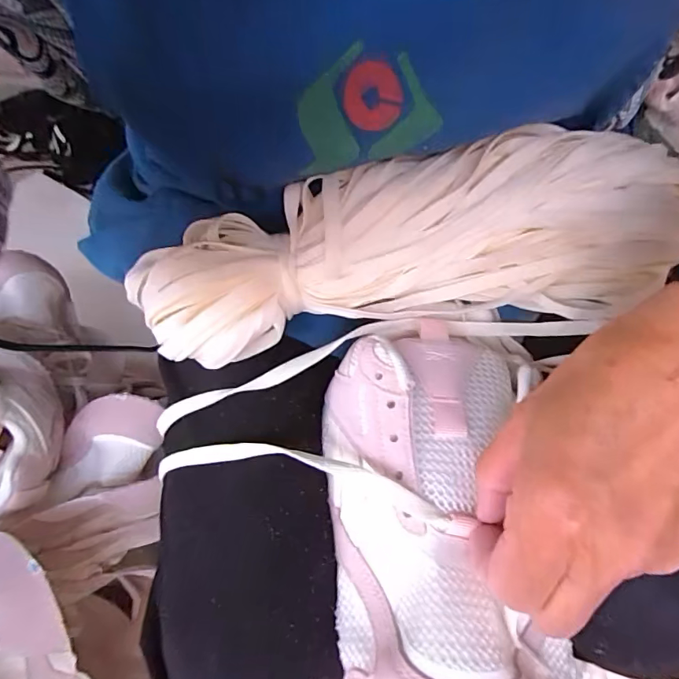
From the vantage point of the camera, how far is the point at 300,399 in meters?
0.251

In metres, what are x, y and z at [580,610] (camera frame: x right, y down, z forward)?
(0.079, 0.089, 0.140)

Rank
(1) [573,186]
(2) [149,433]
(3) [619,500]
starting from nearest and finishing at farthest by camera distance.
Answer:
(3) [619,500] → (1) [573,186] → (2) [149,433]

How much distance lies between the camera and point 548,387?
0.159m

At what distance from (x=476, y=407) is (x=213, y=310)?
0.454 feet

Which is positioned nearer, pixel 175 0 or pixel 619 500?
pixel 619 500

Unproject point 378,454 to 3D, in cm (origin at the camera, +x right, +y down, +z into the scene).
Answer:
(1.9, 5.4, 20.8)

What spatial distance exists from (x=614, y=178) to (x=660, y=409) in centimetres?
16.9

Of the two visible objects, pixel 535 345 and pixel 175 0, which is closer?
pixel 175 0

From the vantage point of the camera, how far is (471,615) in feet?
0.543

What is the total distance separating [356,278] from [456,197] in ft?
0.209

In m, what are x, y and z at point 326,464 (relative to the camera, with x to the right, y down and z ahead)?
(-0.006, 0.057, 0.205)

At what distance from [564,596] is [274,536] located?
124mm

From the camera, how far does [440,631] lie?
0.532ft

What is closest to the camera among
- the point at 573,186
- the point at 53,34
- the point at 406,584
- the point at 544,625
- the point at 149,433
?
the point at 544,625

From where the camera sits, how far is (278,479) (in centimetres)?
22.2

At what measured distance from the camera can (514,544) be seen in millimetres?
142

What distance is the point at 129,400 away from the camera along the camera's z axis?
399mm

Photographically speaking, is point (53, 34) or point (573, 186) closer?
point (53, 34)

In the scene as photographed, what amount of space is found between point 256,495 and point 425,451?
8.4cm

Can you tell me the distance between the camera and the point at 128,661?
0.499 meters

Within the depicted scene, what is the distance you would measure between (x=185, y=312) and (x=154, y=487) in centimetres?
21.7

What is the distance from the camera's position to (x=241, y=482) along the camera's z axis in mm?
221
